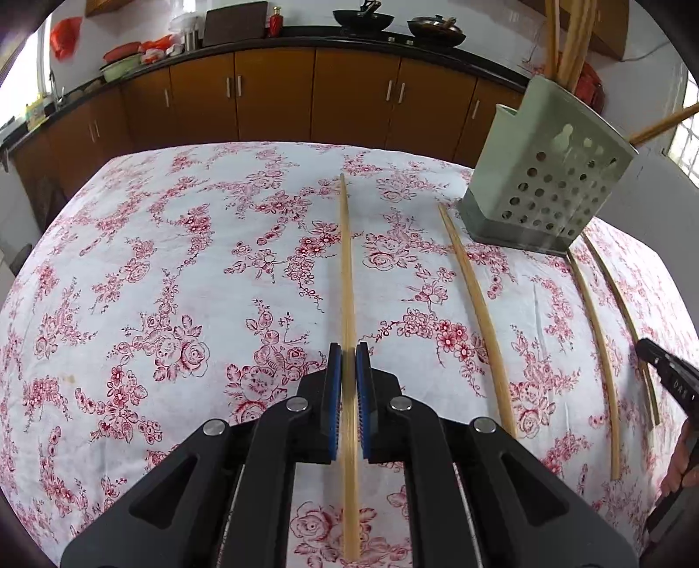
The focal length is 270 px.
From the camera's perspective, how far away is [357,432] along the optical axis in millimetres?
106

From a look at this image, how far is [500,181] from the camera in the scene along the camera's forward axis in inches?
6.35

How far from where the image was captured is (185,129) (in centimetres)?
105.9

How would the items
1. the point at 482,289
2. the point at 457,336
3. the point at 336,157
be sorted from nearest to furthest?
1. the point at 457,336
2. the point at 482,289
3. the point at 336,157

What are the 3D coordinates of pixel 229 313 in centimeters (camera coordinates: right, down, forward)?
(-6.5, 1.6, 13.6)

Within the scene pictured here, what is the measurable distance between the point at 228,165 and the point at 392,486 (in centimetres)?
27.9

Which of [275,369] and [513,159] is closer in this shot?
[275,369]

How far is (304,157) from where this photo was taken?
24.3 cm

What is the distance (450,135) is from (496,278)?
1275 millimetres

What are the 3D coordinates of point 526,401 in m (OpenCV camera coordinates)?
(0.102, 0.067, 0.119)

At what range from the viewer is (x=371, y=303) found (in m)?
0.15

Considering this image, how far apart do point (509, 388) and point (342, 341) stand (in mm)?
99

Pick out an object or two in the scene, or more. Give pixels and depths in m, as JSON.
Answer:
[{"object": "pale bamboo chopstick", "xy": [347, 262], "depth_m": 0.167}, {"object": "floral-clothed worktop", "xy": [153, 284], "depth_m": 0.139}]

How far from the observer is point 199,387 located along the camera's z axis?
0.11m

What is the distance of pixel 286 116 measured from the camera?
3.549 ft

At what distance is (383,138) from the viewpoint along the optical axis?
3.879ft

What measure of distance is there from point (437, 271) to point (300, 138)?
1.27 m

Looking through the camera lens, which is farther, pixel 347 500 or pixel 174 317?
pixel 174 317
